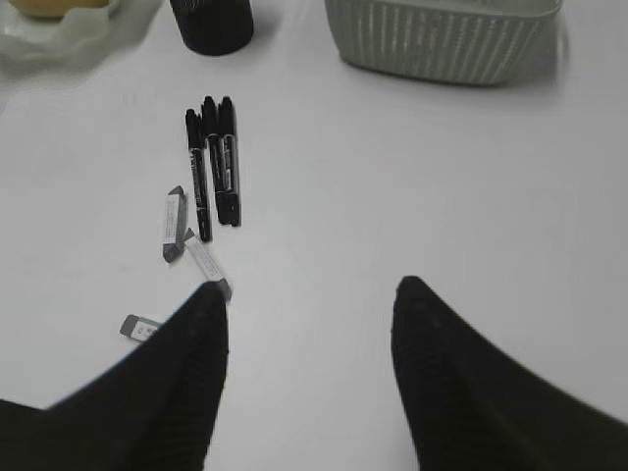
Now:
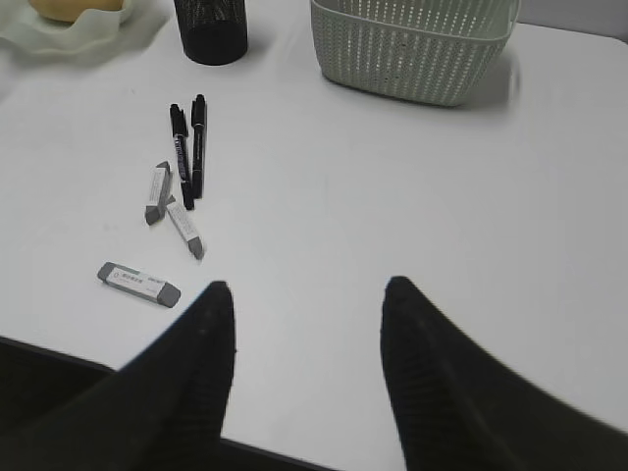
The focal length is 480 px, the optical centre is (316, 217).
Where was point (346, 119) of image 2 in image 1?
[372, 112]
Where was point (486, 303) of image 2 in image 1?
[543, 333]
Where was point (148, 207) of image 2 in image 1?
[166, 245]
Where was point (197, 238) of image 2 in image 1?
[223, 280]
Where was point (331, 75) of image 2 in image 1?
[351, 58]
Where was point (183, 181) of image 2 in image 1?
[198, 208]
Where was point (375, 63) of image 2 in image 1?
[402, 45]
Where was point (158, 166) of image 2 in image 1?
[171, 193]
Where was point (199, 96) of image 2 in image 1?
[208, 99]
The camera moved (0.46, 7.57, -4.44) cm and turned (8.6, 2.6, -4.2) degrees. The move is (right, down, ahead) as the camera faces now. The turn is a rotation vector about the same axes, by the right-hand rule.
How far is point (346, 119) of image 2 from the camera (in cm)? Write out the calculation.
Match in image 1: (372, 112)
Lens distortion: small
With the camera's turn undone = (372, 112) rotated by (-8.6, -2.6, 4.2) degrees = (354, 189)
Parallax in y = 189 - 119 = 70 px
Pixels from centre = 189 - 217 = -28 px
Depth = (focal length × move down - pixels from centre × move ahead) / parallax = (480 × 7.57 - (-28) × (-4.44)) / 70 = (3633.6 - 124.32) / 70 = 3509.28 / 70 = 50.1 cm
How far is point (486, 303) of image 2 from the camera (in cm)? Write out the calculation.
Match in image 1: (543, 333)
Lens distortion: small
With the camera's turn undone = (543, 333) rotated by (-8.6, -2.6, 4.2) degrees = (516, 426)
Parallax in y = 426 - 303 = 123 px
Pixels from centre = 426 - 217 = 209 px
Depth = (focal length × move down - pixels from centre × move ahead) / parallax = (480 × 7.57 - 209 × (-4.44)) / 123 = (3633.6 - (-927.96)) / 123 = 4561.56 / 123 = 37.1 cm
